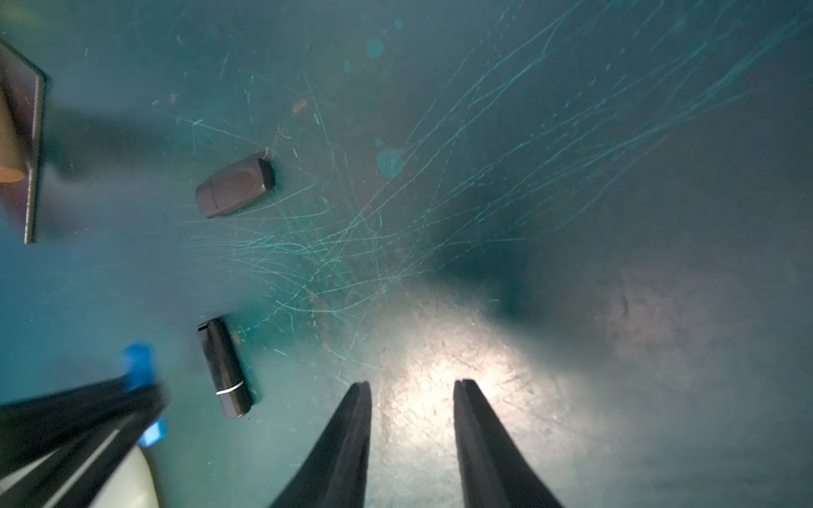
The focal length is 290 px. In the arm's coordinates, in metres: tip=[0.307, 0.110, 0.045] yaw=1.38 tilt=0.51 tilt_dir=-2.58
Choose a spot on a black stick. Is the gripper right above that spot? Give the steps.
Black stick: at (225, 369)
Going straight down, the gripper lands at: (436, 353)
Gap right in the picture ≈ -0.131 m
Gap up in the picture ≈ -0.030 m
Picture right, in the arm's axes = (cos(yaw), sin(yaw)) = (cos(1.38), sin(1.38)) = (0.190, 0.982)
Picture up, in the arm's axes = (-sin(yaw), cos(yaw)) = (-0.982, 0.190)
Move = gap right * picture right + gap up * picture up = -0.131 * (0.190, 0.982) + (-0.030) * (-0.982, 0.190) = (0.005, -0.134) m
Goal = tip + move = (0.307, 0.110) + (0.005, -0.134) = (0.312, -0.024) m
Distance to move = sqrt(0.005^2 + (-0.134)^2) = 0.134 m
Lined up (within 0.02 m)? 0.134 >= 0.02, so no
